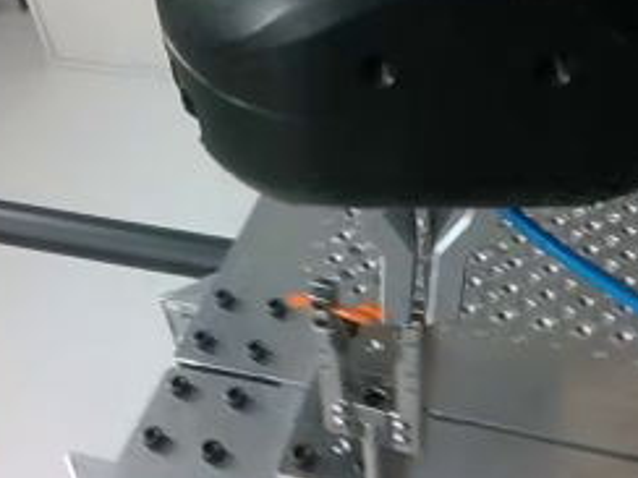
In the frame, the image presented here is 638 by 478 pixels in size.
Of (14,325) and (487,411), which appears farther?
(14,325)

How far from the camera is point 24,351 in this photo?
1.367 m

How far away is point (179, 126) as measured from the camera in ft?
5.707

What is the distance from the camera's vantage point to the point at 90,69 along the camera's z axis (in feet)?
6.269

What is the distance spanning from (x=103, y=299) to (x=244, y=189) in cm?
34.2

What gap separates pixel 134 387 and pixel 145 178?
1.614 ft

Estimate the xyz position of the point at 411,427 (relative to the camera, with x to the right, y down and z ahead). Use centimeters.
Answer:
(2.7, 5.6, 23.3)

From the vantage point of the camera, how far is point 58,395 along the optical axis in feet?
4.251

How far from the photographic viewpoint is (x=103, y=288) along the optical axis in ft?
4.770

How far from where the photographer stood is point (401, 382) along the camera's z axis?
0.221 metres

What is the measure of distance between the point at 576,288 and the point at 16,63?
5.962ft

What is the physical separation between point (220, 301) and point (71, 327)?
1.040 m

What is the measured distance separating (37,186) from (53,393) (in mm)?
499

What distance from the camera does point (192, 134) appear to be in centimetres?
171.6

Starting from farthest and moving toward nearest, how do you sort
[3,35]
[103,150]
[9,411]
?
1. [3,35]
2. [103,150]
3. [9,411]

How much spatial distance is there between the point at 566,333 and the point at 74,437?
3.299ft

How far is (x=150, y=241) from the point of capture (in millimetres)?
516

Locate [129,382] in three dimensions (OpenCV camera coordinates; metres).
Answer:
(-0.306, 0.233, 1.299)

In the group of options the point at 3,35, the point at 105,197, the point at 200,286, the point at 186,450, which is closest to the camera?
the point at 186,450

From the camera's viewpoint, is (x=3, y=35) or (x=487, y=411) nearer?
(x=487, y=411)

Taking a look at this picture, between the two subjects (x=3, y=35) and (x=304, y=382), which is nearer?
(x=304, y=382)

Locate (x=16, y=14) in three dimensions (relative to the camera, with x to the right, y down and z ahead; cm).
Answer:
(-78.6, -58.6, 213.6)

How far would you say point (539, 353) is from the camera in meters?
0.396
